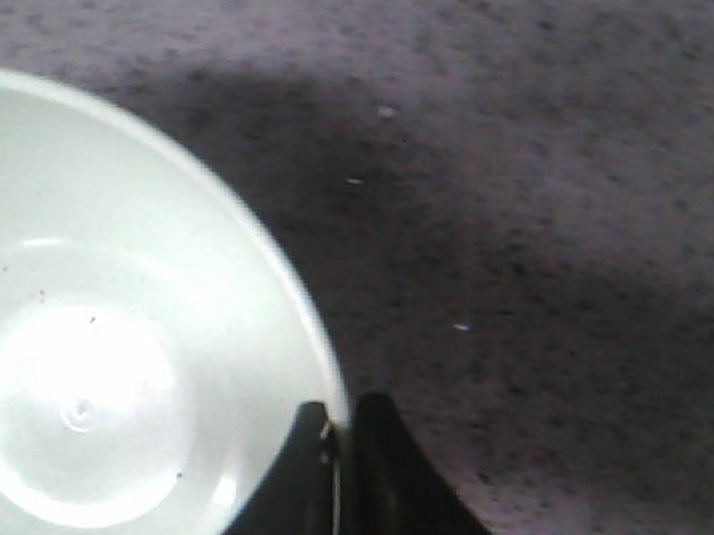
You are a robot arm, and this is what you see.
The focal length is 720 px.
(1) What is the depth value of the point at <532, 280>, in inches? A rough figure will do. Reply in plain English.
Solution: The distance between the lens and the point at <532, 280> is 7 inches.
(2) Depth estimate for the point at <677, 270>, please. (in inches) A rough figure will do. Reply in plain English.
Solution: The depth of the point at <677, 270> is 7 inches.
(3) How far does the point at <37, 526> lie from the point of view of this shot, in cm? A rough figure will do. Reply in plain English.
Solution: The estimated depth of the point at <37, 526> from the camera is 16 centimeters.
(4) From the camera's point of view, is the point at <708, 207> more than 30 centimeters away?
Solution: no
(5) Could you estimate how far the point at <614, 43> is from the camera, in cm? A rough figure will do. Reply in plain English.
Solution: The camera sees the point at <614, 43> at a depth of 19 centimeters.
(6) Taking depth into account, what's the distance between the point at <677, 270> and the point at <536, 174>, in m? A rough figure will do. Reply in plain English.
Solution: Straight-line distance, the point at <677, 270> to the point at <536, 174>: 0.04 meters.
